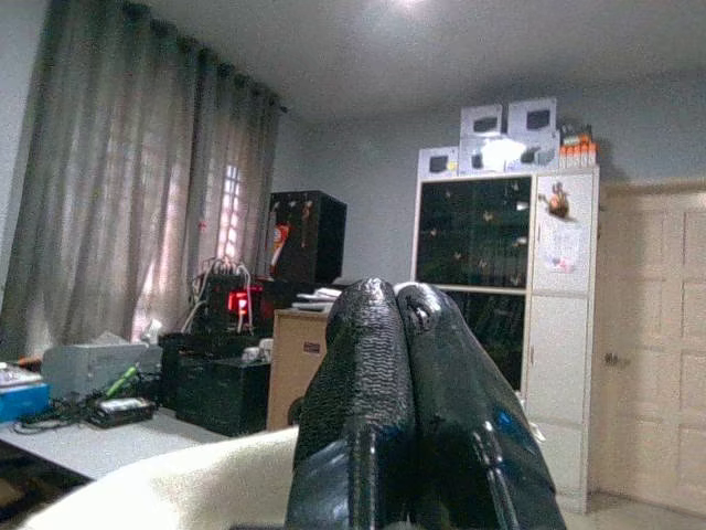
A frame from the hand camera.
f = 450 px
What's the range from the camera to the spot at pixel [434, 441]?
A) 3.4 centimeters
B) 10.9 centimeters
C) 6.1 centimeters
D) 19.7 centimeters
C)
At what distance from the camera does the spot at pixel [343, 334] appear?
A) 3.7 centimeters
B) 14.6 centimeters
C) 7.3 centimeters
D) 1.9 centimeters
C)
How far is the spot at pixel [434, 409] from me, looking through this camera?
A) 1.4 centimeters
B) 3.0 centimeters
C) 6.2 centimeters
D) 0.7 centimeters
C)
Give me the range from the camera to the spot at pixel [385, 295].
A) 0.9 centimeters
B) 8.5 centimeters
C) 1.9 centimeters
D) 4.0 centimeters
B)
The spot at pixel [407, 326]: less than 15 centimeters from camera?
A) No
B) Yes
B)
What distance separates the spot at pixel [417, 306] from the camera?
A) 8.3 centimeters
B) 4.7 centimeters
A)
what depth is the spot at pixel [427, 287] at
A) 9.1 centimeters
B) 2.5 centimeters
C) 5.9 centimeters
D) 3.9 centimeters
A)
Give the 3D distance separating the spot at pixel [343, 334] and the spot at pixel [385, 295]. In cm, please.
1.5 centimeters.
